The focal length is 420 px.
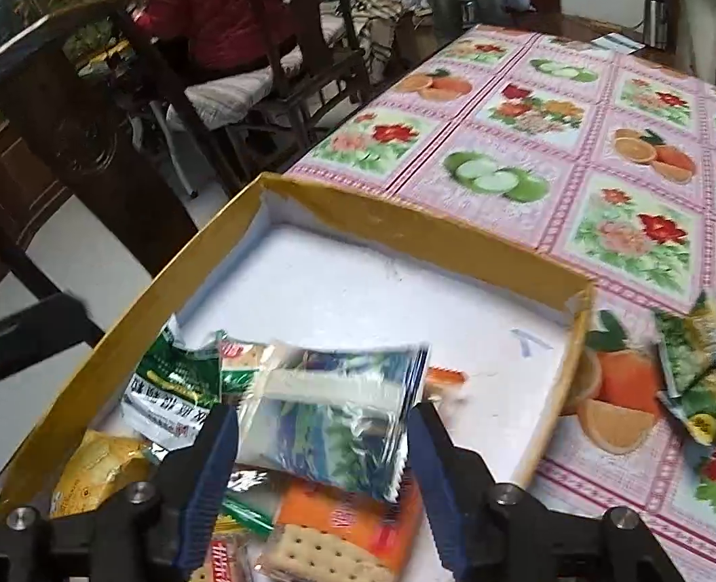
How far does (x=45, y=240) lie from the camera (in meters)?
1.977

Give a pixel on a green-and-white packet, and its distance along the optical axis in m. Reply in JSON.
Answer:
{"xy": [167, 392], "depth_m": 0.192}

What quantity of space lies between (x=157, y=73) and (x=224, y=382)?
22.30 inches

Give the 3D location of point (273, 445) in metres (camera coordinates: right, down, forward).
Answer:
(-0.036, 0.066, 0.169)

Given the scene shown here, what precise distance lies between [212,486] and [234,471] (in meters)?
0.098

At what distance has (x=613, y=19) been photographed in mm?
1494

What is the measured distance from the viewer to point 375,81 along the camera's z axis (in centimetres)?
169.6

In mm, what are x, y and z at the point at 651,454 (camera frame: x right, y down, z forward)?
(151, 79, 161)

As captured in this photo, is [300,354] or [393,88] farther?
[393,88]

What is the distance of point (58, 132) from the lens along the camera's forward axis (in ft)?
1.374

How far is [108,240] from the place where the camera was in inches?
68.42

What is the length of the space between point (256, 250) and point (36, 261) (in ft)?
7.693

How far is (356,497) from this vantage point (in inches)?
6.33

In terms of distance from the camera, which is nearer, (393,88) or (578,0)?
(393,88)

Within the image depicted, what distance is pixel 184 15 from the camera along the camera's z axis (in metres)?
0.984

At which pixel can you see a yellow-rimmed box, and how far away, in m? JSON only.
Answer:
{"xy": [427, 221], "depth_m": 0.230}

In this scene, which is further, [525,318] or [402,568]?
[525,318]

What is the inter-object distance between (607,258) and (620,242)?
0.066ft

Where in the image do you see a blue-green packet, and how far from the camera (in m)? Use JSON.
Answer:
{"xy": [331, 412], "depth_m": 0.172}

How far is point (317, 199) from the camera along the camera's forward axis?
26.6 centimetres
